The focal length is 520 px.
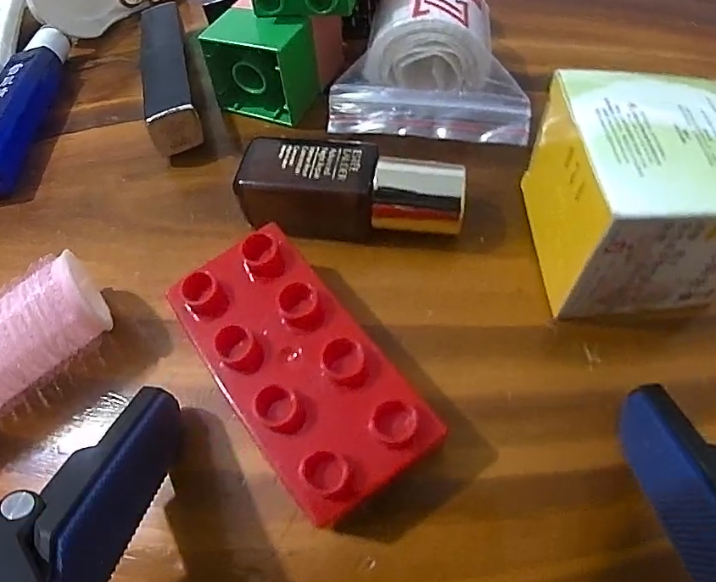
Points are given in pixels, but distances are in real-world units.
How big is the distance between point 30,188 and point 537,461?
18.4cm

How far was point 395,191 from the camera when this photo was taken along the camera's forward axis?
0.416 ft

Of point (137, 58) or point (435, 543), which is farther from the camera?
point (137, 58)

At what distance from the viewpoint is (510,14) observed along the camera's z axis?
0.190 meters

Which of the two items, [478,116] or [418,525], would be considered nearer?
[418,525]

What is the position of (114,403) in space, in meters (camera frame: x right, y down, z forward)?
(-0.063, 0.030, 0.122)

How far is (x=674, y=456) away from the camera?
8.0cm

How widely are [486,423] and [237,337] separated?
0.058 m

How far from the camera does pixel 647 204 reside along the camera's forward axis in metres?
0.086

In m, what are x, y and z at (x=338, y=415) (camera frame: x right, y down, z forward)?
(-0.004, 0.024, 0.099)

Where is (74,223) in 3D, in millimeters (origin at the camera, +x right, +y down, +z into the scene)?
(-93, -20, 152)

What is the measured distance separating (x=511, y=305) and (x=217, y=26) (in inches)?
4.79

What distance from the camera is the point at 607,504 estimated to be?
0.333ft

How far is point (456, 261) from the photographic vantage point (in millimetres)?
135

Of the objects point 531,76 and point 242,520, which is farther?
point 531,76

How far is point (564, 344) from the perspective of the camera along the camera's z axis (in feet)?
0.397

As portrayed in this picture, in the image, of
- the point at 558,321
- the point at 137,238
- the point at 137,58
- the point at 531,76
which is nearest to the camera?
the point at 558,321

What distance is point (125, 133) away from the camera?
0.556 feet

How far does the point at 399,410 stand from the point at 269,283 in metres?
0.040

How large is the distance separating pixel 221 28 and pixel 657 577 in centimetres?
19.2

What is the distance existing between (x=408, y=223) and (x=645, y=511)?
0.092 m

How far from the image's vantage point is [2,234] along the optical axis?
0.501 ft

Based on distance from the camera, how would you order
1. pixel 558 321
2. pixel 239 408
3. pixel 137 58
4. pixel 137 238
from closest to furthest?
pixel 239 408
pixel 558 321
pixel 137 238
pixel 137 58
